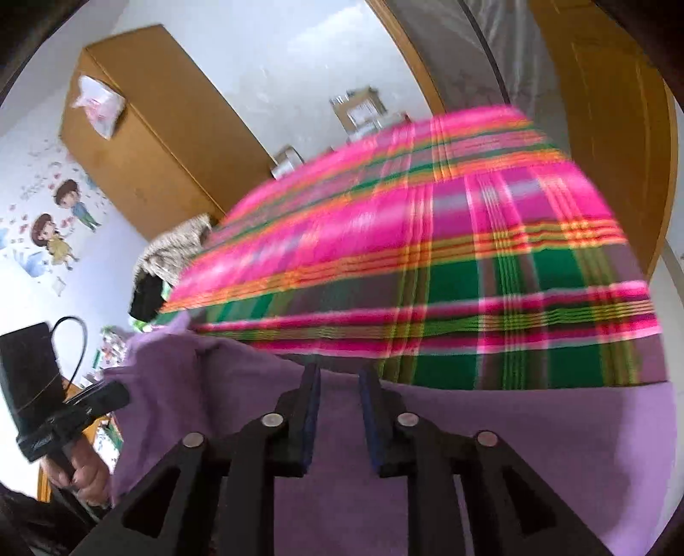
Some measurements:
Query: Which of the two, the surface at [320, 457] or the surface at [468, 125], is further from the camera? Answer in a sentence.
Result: I think the surface at [468, 125].
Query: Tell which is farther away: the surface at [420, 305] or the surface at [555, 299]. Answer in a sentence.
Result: It's the surface at [420, 305].
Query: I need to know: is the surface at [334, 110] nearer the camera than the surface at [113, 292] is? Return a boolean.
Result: true
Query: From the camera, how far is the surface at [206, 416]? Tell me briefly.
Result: 18.0 centimetres, roughly.
